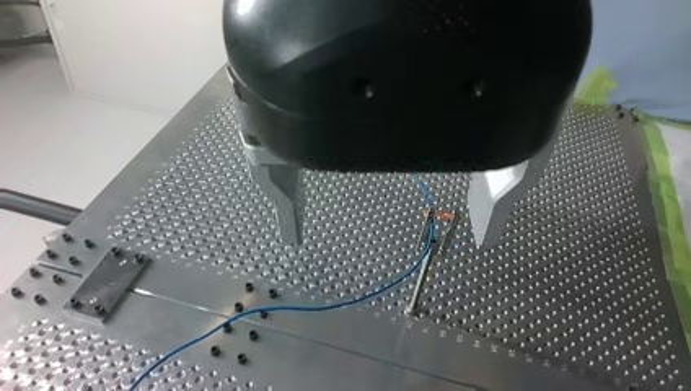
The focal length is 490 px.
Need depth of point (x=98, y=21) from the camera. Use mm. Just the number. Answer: 1749
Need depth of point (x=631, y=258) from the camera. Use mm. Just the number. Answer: 704
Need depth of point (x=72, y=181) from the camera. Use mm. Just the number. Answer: 1710
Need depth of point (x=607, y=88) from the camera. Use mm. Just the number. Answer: 1028
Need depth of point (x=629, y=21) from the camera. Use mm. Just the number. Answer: 955
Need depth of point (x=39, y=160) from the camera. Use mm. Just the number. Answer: 1770
